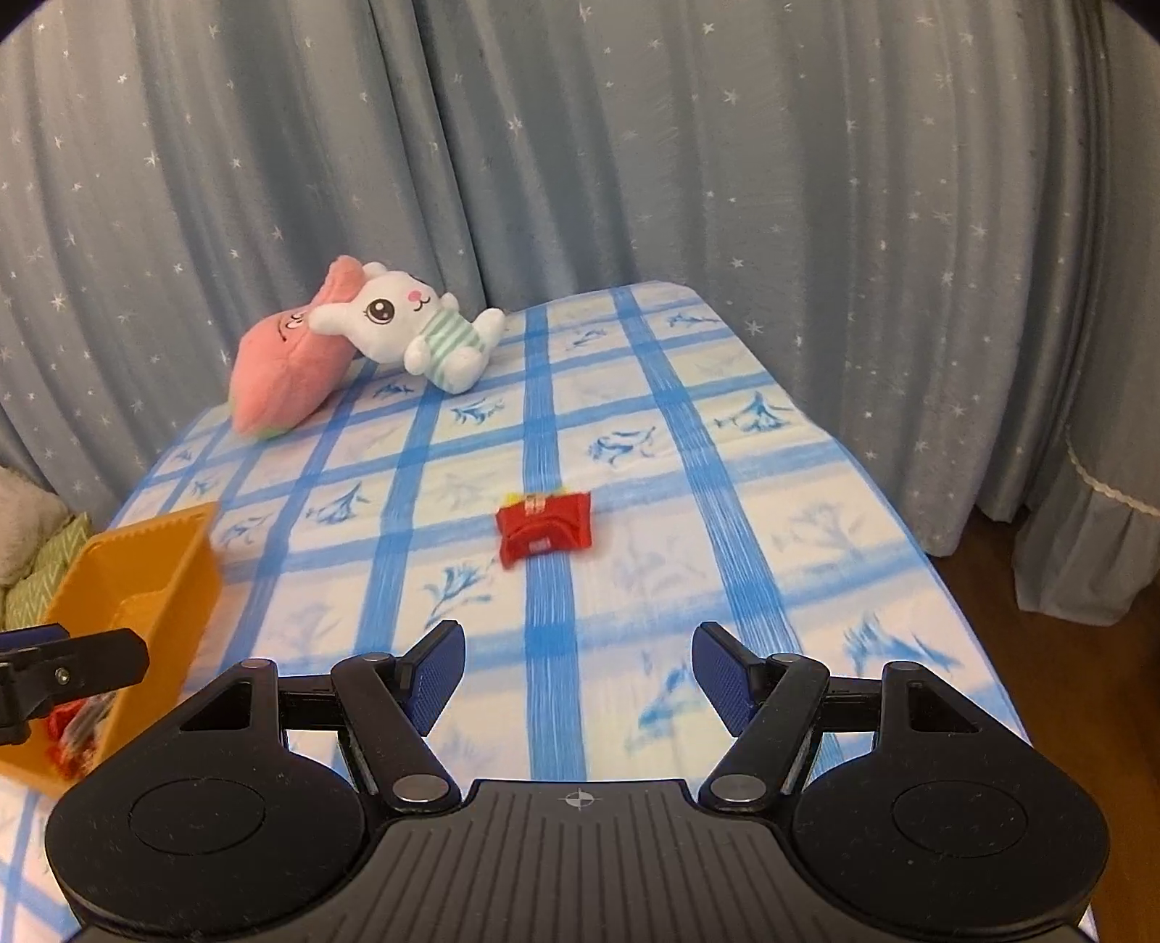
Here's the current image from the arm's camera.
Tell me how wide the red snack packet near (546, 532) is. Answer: Just about 4 centimetres.
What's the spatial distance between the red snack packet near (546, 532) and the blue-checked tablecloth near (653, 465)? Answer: Just about 10 centimetres.
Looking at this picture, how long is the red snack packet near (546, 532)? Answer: Estimated 6 centimetres.
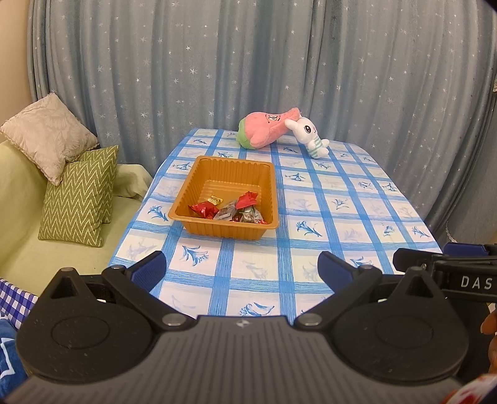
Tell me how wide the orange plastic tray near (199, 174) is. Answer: Just about 21 centimetres.
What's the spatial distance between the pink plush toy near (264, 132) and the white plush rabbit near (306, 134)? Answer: Just about 15 centimetres.
